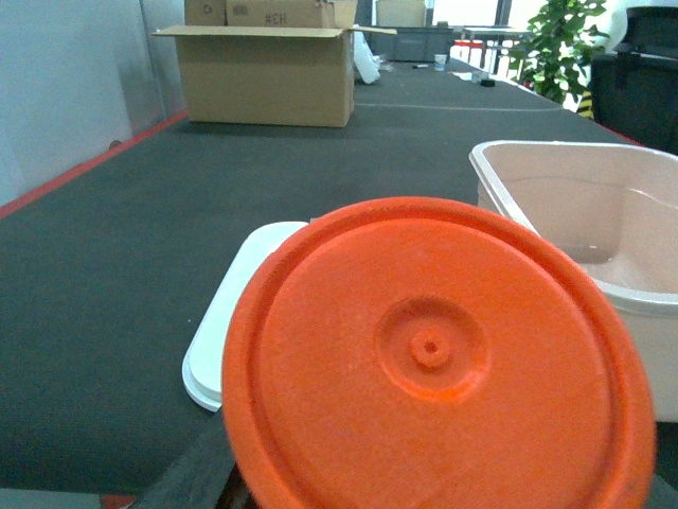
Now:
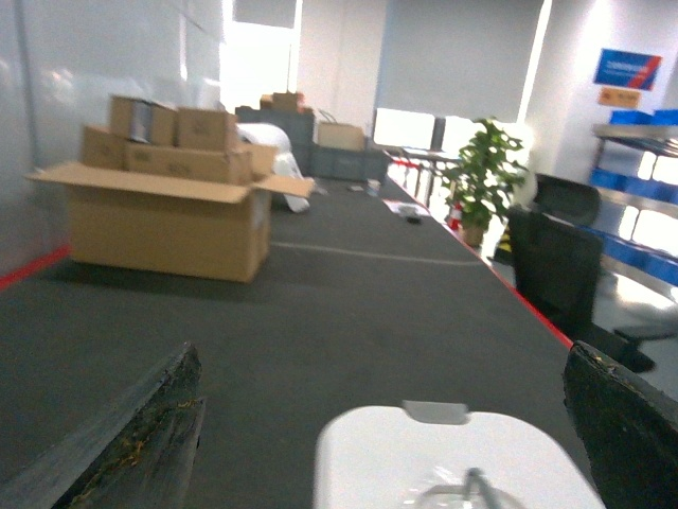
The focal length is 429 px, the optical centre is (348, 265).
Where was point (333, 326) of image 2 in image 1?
[430, 150]
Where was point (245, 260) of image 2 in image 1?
[340, 105]
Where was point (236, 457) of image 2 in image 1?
hidden
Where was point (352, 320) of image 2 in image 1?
[446, 146]
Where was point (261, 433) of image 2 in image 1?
hidden
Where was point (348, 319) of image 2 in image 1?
[442, 146]
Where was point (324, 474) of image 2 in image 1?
[479, 150]
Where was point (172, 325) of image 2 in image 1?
[291, 152]
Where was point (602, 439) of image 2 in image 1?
on the gripper
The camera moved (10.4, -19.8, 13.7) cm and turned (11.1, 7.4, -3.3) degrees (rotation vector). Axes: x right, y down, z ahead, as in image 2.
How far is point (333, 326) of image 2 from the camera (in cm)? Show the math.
Match in image 1: (430, 150)
Lens distortion: small
Without the rotation = (430, 150) rotated by (-11.1, -7.4, 3.3) degrees = (376, 240)
Disparity in y = 240 - 326 = -86 px
Pixels from centre = 240 - 265 = -25 px
Depth = (focal length * move down - pixels from centre * move ahead) / disparity = (429 * (-19.8) - (-25) * 13.7) / (-86) = (-8494.2 - (-342.5)) / (-86) = -8151.7 / (-86) = 94.8 cm
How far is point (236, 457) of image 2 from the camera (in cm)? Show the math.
Match in image 1: hidden, so can't triangulate
Estimated depth: about 55.7 cm
